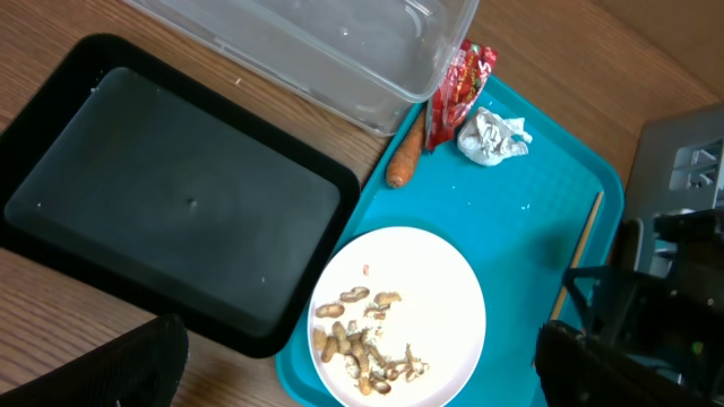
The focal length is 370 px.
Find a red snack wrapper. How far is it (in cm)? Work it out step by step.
Pixel: (450, 103)
Opposite edges: (426, 147), (483, 47)
Size in the image = √((483 - 426)² + (147 - 47)²) = 115 px
Actual size ≈ 13.0 cm
Distance = focal length · actual size / size in the image = 370 · 13.0 / 115 = 41.8 cm
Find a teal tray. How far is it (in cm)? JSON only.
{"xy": [509, 209], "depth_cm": 43.5}
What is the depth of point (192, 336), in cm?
32.6
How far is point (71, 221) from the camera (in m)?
0.313
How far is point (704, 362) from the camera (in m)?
0.260
